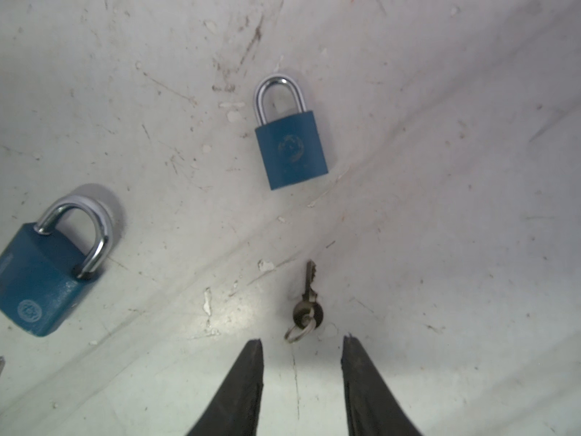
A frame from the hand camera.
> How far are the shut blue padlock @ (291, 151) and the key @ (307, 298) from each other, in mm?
It comes to 62 mm.
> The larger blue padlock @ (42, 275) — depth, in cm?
That's 11.2 cm.
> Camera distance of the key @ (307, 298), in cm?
Around 11.4 cm.
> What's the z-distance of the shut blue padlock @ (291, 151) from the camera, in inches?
I'd say 3.8 in.
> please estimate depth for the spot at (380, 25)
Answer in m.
It's roughly 0.096 m from the lens.
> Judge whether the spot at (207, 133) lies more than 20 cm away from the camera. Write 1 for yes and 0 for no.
0
